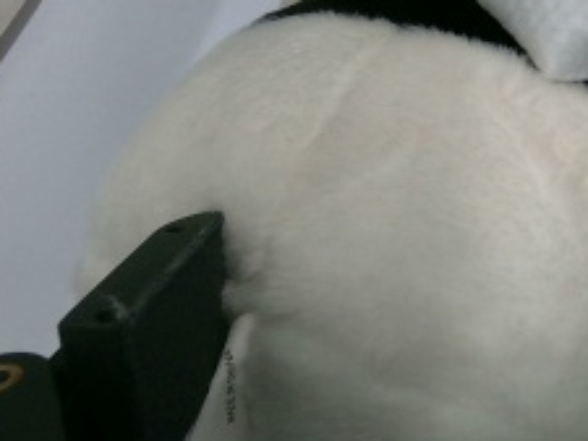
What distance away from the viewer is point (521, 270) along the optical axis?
0.280 ft

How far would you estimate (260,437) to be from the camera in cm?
9.8

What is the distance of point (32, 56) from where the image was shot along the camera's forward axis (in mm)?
280

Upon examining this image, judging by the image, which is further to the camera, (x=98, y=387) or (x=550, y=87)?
(x=550, y=87)

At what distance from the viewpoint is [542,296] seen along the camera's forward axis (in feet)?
0.28

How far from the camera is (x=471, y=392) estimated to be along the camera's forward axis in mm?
85

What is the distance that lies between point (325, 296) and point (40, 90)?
224 millimetres

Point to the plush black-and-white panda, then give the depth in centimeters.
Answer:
(414, 246), 9.0 centimeters

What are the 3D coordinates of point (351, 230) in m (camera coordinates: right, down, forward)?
(0.010, 0.002, 0.093)

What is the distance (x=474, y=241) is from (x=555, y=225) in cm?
1.4

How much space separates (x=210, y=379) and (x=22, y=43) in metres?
0.25

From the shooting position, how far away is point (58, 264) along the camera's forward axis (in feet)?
0.78

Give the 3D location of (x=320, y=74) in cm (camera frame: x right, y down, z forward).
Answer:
(0.5, -2.7, 10.5)

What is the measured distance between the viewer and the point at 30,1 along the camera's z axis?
29.4cm

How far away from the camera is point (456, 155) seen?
0.09m

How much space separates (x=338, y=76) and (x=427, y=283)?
4.2 centimetres

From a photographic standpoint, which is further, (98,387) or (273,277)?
(273,277)

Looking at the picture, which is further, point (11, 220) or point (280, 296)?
point (11, 220)
